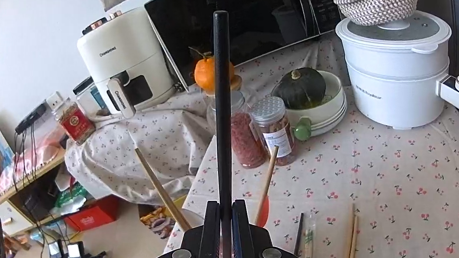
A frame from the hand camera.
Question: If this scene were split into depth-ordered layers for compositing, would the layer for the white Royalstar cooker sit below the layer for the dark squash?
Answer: no

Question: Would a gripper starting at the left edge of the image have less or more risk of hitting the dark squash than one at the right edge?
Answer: less

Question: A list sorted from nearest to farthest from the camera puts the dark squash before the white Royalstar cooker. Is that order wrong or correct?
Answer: wrong

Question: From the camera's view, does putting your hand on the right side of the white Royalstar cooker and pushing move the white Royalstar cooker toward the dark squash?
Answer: yes

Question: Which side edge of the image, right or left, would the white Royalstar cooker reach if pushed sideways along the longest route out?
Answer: left

